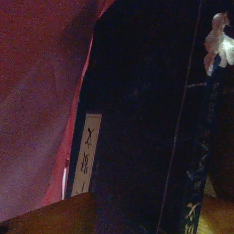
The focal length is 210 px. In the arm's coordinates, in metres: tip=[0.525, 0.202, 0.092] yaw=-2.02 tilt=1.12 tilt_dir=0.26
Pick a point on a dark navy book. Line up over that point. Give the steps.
Dark navy book: at (145, 129)
Spot straight below the gripper: (139, 203)
Gap right in the picture ≈ 0.013 m
Gap up in the picture ≈ 0.031 m
Picture right, in the arm's axes = (cos(yaw), sin(yaw)) = (cos(-2.02), sin(-2.02)) = (-0.434, -0.901)
Picture up, in the arm's axes = (-sin(yaw), cos(yaw)) = (0.901, -0.434)
Move = gap right * picture right + gap up * picture up = 0.013 * (-0.434, -0.901) + 0.031 * (0.901, -0.434) = (0.022, -0.025) m
New position = tip + move = (0.525, 0.202) + (0.022, -0.025) = (0.547, 0.177) m
Length of the move = sqrt(0.022^2 + (-0.025)^2) = 0.033 m
Lined up to begin with (within 0.02 m)? 0.033 >= 0.02, so no
